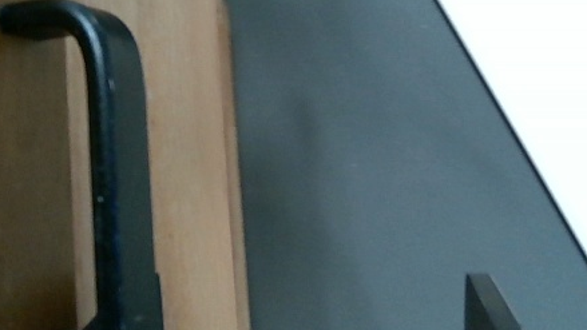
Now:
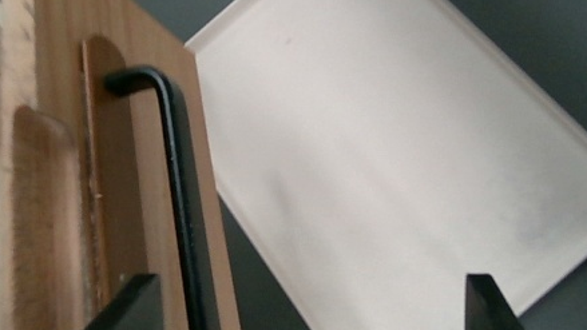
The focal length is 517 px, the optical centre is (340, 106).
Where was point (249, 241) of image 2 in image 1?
[510, 133]
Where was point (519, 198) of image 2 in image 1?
out of view
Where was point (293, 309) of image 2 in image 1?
[562, 229]
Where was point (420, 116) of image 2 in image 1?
out of view
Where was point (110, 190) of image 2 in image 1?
moved
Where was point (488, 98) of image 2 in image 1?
out of view
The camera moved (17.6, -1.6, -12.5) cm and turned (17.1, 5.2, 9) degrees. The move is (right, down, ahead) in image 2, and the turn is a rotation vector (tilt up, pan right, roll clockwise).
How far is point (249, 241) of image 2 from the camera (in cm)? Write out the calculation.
Same point in image 1: (510, 133)
Lens distortion: small
Corrected for the turn = (510, 133) rotated by (-17.1, -5.2, -9) degrees = (481, 267)
Parallax in x = 481 - 249 = 232 px
Pixels from centre = 481 - 340 = 141 px
Depth = (focal length * move right - pixels from centre * move ahead) / parallax = (517 * 17.6 - 141 * (-12.5)) / 232 = (9099.2 - (-1762.5)) / 232 = 10861.7 / 232 = 46.8 cm
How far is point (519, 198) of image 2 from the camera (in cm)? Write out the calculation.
Same point in image 1: out of view, so can't triangulate
Estimated depth ~ 42.2 cm
